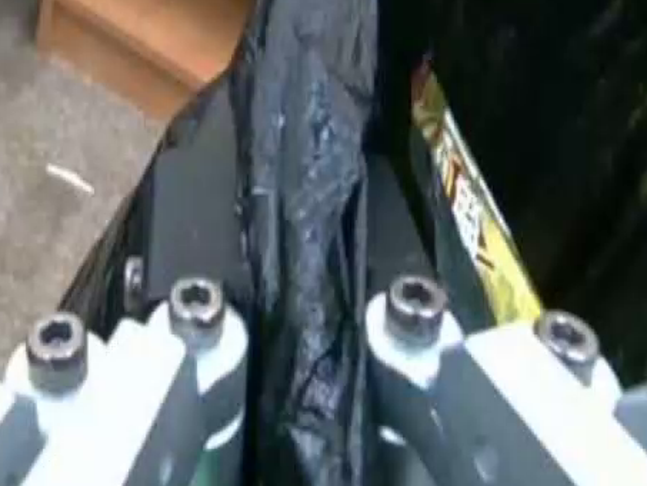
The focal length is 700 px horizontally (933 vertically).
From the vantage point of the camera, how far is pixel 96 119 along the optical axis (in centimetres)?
71.4

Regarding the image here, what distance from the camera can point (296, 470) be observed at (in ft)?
0.292

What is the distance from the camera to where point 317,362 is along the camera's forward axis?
0.092 m

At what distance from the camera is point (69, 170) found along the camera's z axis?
657 millimetres

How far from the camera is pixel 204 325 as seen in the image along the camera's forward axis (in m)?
0.091

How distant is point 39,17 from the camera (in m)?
0.714

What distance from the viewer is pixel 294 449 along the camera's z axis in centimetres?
8.9
